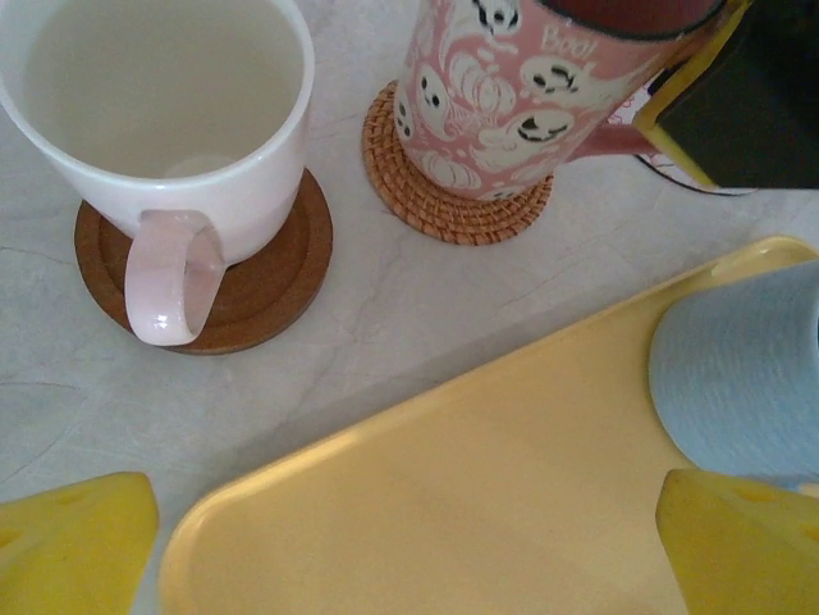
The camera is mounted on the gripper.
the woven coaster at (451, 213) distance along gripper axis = 18.6 cm
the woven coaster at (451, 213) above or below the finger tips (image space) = above
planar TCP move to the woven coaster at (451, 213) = right 2.5 cm; up 0.3 cm
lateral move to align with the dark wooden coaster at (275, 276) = left 5.8 cm
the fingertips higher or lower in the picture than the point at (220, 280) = lower
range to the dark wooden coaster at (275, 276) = 22.8 cm
